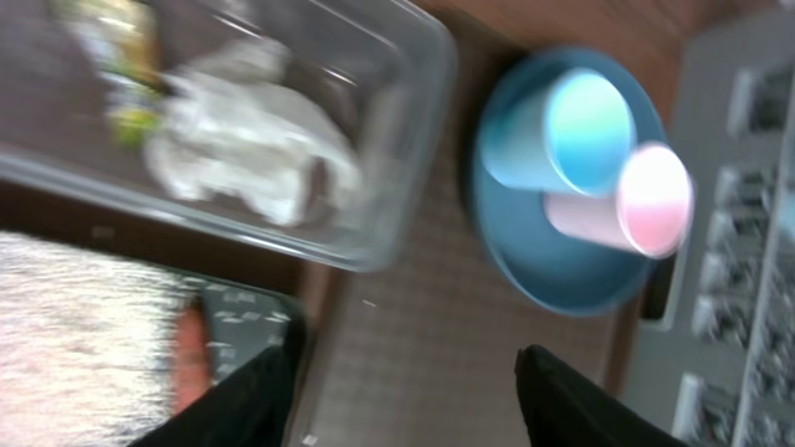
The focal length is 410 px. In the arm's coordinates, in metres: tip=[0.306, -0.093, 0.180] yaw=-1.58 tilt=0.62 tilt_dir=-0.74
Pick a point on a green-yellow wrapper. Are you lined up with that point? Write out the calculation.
Green-yellow wrapper: pixel (124, 75)
Spot straight below the gripper: (276, 271)
Error right in the image ~ -0.077 m
Error up in the image ~ 0.102 m
Image right, in the arm's axes = (cos(yaw), sin(yaw)) = (cos(-1.58), sin(-1.58)) = (-0.009, -1.000)
Image up, in the arm's axes = (-sin(yaw), cos(yaw)) = (1.000, -0.009)
Move = error right * image right + error up * image up = -0.077 * (-0.009, -1.000) + 0.102 * (1.000, -0.009) = (0.103, 0.076) m
New position = tip + move = (0.306, -0.093) + (0.103, 0.076) = (0.409, -0.017) m
Length of the move = sqrt(0.103**2 + 0.076**2) = 0.128 m
Lined up (within 0.02 m)? 0.128 >= 0.02, so no
